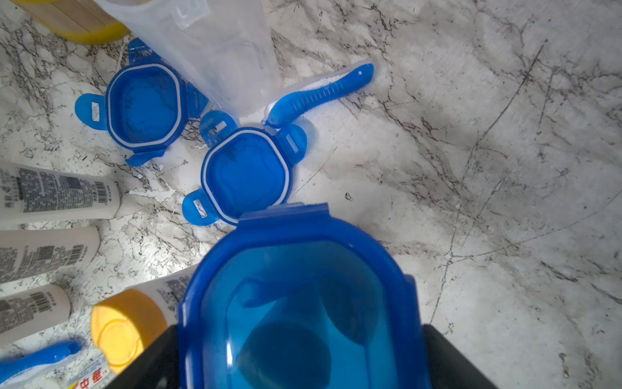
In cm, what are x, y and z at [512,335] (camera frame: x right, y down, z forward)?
(17.3, 11.3, 22.1)

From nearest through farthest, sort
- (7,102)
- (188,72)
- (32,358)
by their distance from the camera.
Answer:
1. (188,72)
2. (32,358)
3. (7,102)

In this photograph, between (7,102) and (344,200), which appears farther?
(7,102)

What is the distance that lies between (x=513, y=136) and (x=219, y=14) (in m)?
0.26

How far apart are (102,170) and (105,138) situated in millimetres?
31

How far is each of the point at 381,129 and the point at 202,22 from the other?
17.0 centimetres

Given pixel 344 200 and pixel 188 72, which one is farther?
pixel 344 200

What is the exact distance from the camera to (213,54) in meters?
0.14

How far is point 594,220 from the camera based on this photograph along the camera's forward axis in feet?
0.74

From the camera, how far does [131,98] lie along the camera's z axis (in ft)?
0.82

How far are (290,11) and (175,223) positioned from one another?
22.7cm

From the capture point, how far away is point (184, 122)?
0.24 metres

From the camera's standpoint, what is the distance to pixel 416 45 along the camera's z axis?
0.792 feet

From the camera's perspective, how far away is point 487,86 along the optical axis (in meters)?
0.24

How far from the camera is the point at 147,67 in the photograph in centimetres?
24.4

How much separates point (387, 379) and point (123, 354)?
12.0 cm

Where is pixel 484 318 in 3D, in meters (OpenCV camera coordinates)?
(0.150, 0.101, 0.223)

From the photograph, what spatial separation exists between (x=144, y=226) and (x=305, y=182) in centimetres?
16.5

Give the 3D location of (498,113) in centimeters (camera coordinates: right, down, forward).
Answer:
(17.0, -6.8, 23.7)

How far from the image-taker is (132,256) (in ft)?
0.80

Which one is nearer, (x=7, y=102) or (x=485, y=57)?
(x=485, y=57)

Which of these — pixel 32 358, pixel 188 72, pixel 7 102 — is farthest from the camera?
pixel 7 102

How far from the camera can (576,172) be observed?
0.23m
